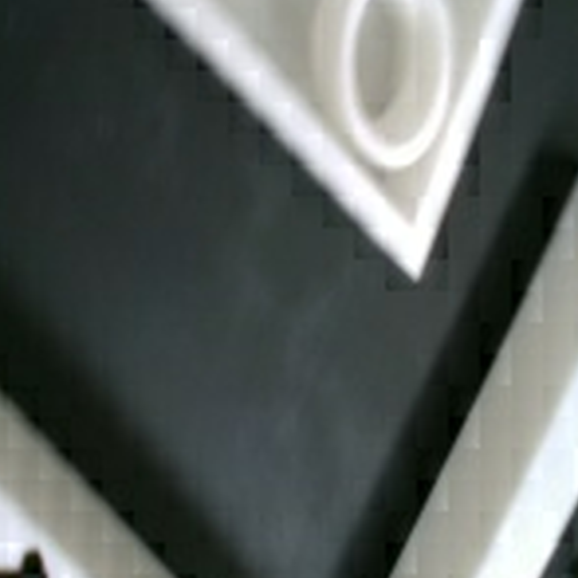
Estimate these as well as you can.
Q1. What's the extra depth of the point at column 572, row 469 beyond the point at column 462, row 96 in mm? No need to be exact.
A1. 34

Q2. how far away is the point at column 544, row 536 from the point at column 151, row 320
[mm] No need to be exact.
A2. 131

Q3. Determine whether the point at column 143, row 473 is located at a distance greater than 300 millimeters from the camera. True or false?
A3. false

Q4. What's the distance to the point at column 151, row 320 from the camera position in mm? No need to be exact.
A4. 188

